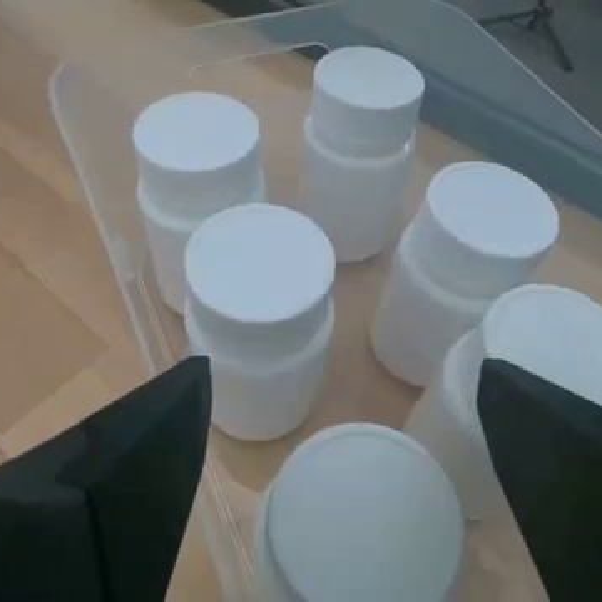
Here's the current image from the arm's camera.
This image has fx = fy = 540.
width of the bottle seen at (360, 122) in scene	0.038 m
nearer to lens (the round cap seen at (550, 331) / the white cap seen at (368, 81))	The round cap
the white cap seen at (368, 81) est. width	0.034 m
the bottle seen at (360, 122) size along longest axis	0.077 m
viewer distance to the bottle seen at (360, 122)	0.168 m
